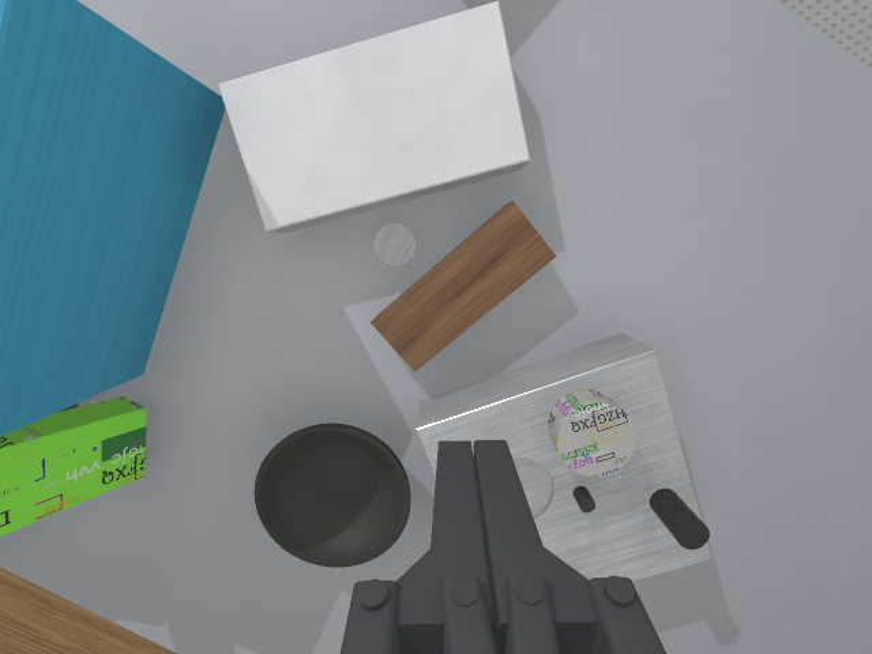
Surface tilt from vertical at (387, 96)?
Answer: about 90°
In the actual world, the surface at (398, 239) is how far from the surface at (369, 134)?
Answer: about 5 cm
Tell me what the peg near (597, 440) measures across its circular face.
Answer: about 4 cm
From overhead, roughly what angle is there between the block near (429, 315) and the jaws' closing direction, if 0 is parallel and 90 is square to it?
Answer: about 40°
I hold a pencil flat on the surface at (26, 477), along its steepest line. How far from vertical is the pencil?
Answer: about 24°
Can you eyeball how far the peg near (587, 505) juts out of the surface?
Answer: about 1 cm
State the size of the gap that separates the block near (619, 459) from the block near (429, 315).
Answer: about 2 cm
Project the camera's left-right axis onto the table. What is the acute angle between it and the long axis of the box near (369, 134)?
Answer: about 14°
